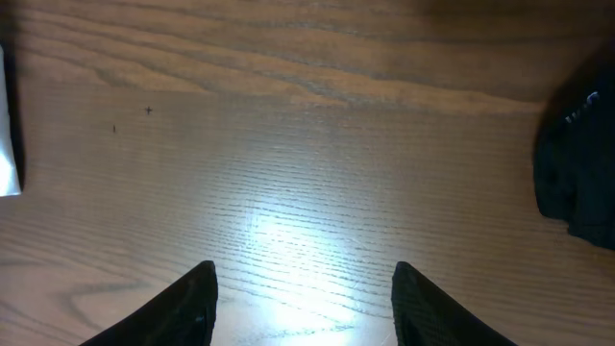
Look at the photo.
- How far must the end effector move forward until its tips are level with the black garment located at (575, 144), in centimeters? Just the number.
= 9.2
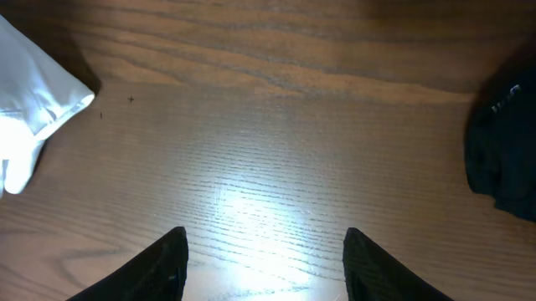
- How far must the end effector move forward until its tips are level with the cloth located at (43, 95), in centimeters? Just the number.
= 16.0
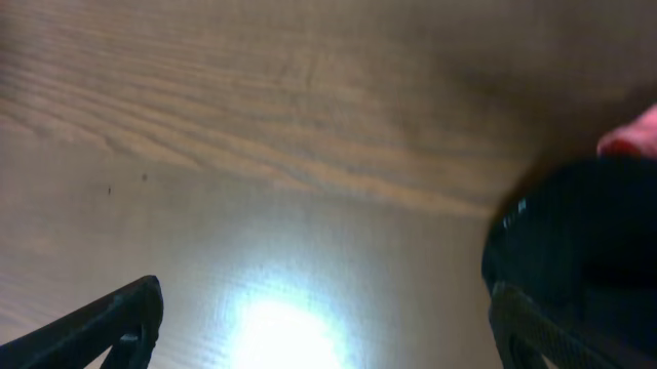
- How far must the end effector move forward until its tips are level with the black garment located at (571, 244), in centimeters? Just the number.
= 9.1
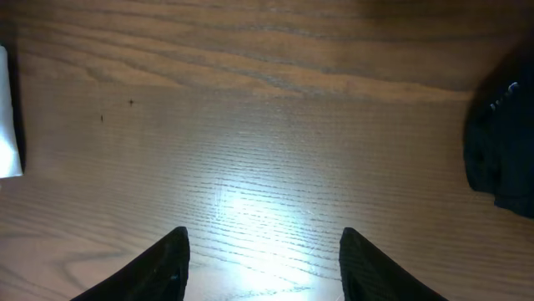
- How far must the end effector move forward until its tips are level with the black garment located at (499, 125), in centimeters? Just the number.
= 9.3
